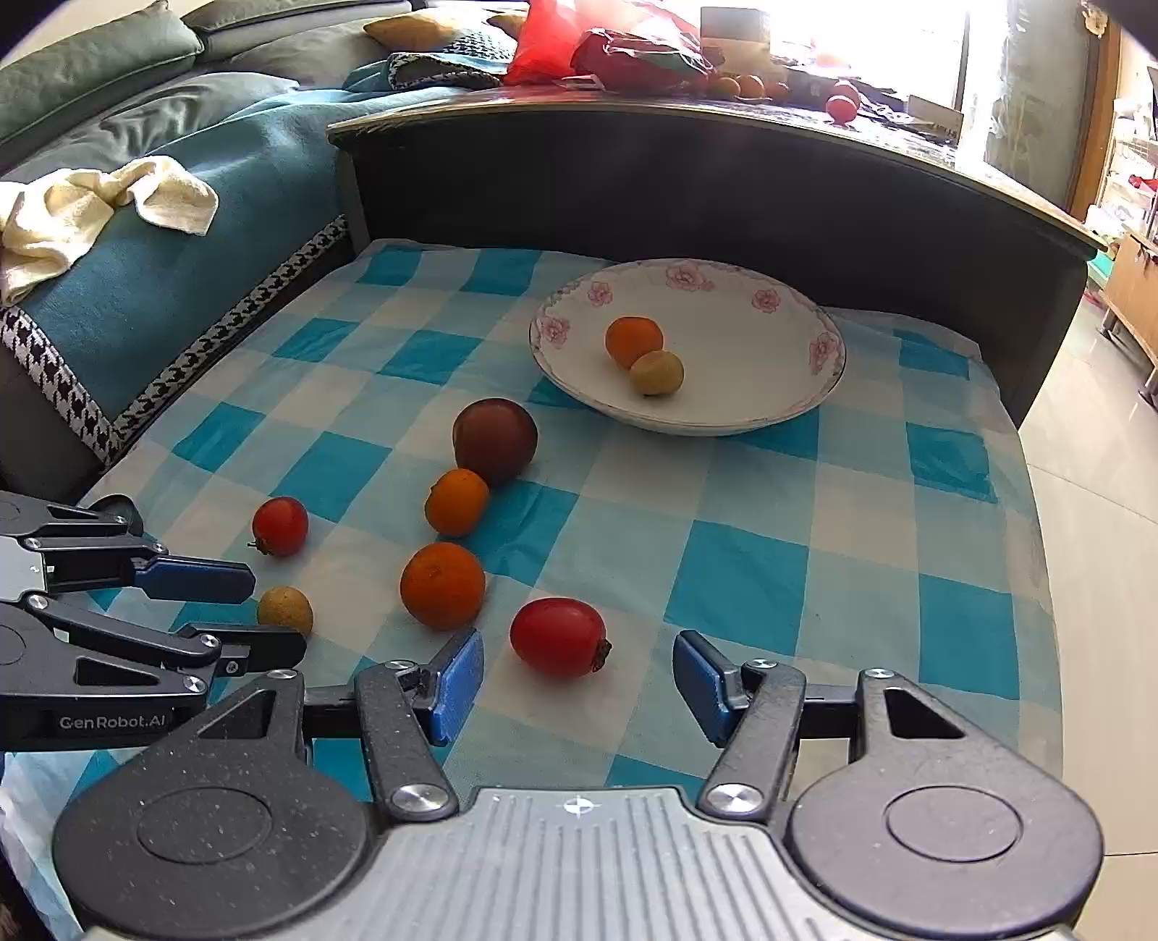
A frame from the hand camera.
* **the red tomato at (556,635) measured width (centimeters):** 4
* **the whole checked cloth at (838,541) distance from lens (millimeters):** 227
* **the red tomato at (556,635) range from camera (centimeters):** 19
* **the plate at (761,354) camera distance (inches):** 12
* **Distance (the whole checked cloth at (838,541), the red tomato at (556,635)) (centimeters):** 14
